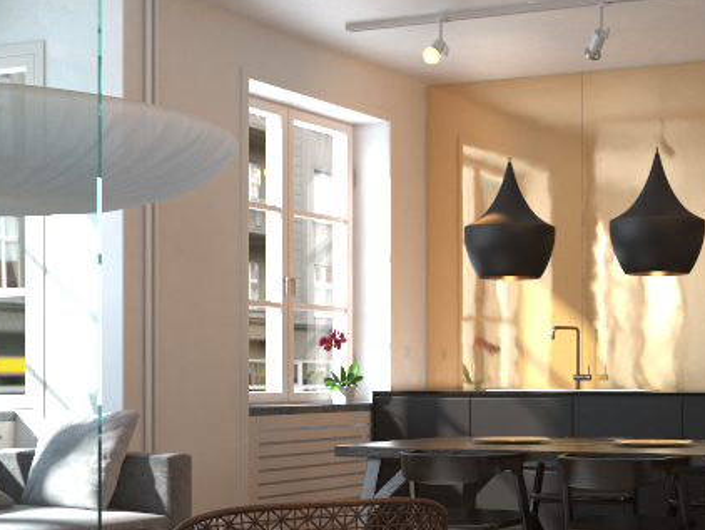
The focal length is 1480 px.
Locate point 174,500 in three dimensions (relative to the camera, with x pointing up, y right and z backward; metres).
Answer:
(-0.98, -0.73, -6.20)

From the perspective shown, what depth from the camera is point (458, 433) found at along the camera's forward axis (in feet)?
27.3

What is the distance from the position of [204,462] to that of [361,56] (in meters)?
2.60

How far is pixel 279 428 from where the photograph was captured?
26.7 ft

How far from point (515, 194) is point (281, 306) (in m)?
2.18

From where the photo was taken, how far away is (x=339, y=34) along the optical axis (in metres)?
8.03

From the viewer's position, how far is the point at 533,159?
897 cm

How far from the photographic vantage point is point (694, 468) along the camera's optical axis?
7.58 meters

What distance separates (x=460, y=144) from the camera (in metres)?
9.23

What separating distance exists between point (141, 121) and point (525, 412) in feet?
15.6

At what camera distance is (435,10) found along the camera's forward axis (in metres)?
7.47

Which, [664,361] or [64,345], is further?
[664,361]

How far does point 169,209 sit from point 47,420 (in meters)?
4.77

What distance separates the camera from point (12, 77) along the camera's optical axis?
99.3 inches

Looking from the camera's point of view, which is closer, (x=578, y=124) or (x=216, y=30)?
(x=216, y=30)

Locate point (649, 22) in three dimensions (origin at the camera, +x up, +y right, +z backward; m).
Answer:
(1.25, 1.52, -7.57)

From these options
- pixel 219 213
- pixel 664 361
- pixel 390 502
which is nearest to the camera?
pixel 390 502

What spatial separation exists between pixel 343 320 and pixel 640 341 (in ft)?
32.0

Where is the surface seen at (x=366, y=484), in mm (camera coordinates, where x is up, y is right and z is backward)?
(-934, 60, -6302)

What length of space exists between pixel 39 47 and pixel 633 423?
577 centimetres

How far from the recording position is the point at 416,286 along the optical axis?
9193mm

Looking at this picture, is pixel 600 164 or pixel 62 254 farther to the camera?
pixel 600 164

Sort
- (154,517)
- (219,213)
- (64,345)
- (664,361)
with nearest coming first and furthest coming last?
(64,345)
(154,517)
(219,213)
(664,361)
